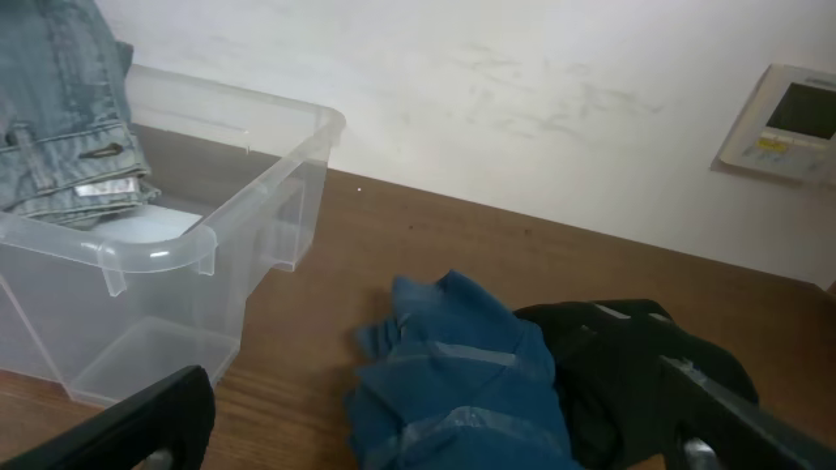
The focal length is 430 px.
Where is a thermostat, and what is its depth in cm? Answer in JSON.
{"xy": [779, 144], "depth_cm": 52.6}
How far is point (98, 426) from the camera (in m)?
0.07
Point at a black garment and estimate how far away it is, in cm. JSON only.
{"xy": [608, 338], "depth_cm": 31.4}
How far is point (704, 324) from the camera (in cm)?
47.2
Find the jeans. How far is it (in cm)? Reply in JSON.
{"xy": [65, 50], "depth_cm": 33.4}
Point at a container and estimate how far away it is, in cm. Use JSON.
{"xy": [123, 308], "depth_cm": 19.9}
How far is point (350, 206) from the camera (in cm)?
54.2
